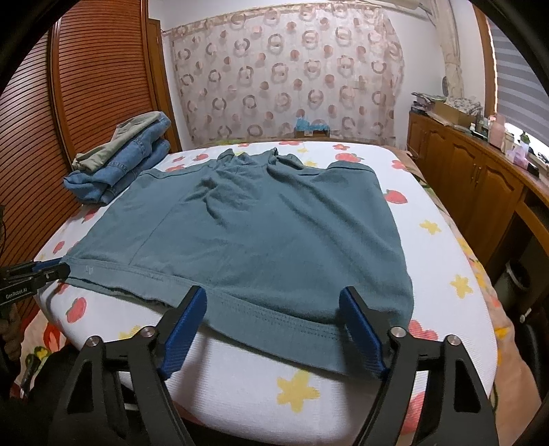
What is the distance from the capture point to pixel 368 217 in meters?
0.149

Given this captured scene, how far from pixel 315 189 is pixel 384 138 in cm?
189.4

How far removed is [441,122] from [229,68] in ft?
5.552

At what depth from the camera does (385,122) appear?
1524 millimetres

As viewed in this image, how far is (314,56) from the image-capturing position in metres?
1.315

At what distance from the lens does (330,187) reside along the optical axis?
192mm

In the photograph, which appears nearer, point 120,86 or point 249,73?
point 120,86

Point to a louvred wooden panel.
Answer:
(85,86)

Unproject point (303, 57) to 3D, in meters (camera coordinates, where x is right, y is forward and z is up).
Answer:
(0.262, 1.334, 1.482)

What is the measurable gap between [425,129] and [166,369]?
186.0cm

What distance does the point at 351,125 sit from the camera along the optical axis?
1.607m

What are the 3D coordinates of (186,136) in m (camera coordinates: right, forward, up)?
(-0.779, 1.815, 0.983)

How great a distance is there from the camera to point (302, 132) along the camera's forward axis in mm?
1702

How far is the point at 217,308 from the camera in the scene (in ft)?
0.404

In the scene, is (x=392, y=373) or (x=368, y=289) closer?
(x=392, y=373)

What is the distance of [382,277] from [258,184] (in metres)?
0.160

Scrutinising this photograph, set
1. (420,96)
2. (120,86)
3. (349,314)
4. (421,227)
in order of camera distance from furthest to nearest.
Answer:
(420,96)
(120,86)
(421,227)
(349,314)

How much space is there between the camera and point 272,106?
1618mm
